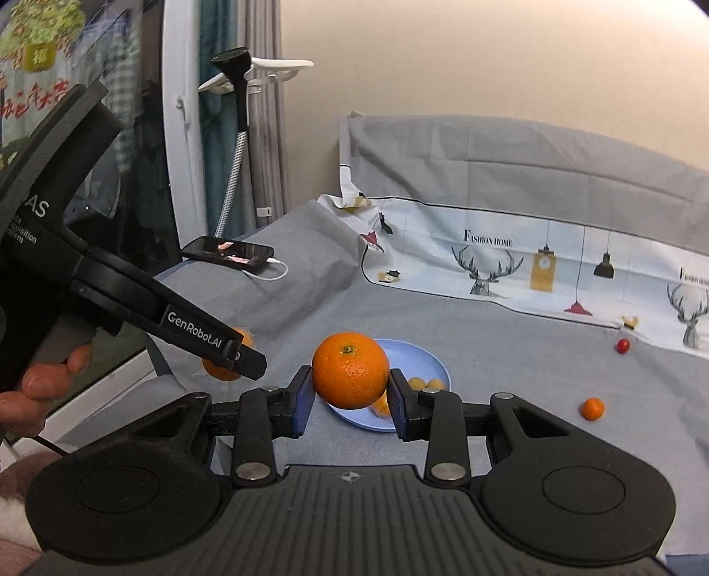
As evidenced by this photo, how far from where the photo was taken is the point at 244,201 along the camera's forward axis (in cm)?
104.9

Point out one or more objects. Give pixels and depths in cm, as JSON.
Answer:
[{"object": "plate", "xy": [437, 363], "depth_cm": 50.6}, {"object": "bare orange", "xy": [351, 370], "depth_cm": 12.6}]

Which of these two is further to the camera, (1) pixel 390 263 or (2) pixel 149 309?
(1) pixel 390 263

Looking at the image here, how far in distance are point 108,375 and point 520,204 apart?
1.40 m

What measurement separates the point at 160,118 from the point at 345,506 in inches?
52.78

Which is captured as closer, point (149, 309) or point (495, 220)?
point (149, 309)

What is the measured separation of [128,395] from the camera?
35.6 centimetres

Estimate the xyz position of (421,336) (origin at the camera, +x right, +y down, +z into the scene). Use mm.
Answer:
(128, 74, 610)

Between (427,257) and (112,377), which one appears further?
(112,377)

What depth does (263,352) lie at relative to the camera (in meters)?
0.53

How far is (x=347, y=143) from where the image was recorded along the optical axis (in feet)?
2.61

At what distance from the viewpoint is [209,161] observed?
3.293ft

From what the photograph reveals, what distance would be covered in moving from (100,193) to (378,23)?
129.1 cm

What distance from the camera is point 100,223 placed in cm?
113.7

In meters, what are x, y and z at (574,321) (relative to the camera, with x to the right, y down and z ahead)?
(0.490, 0.054, 0.615)

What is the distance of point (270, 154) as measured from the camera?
1096mm

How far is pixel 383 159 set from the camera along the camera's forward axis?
828 millimetres

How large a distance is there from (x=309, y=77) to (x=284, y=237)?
0.77 meters
